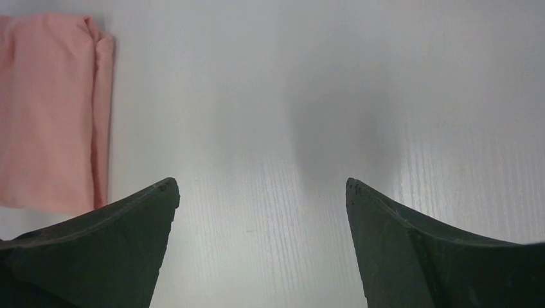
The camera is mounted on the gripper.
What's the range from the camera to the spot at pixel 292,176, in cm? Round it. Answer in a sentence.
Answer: The camera is separated from the spot at pixel 292,176 by 24 cm.
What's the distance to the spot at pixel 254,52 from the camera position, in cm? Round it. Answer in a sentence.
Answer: From where the picture was taken, the spot at pixel 254,52 is about 25 cm away.
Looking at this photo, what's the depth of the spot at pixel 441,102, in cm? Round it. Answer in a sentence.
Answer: The spot at pixel 441,102 lies at roughly 20 cm from the camera.
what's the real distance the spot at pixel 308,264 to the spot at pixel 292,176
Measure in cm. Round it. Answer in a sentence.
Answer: Taking depth into account, the spot at pixel 308,264 and the spot at pixel 292,176 are 8 cm apart.
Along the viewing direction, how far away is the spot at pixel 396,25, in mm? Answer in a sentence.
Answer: The distance from the camera to the spot at pixel 396,25 is 213 mm.
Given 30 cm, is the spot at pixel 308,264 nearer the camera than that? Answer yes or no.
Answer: yes
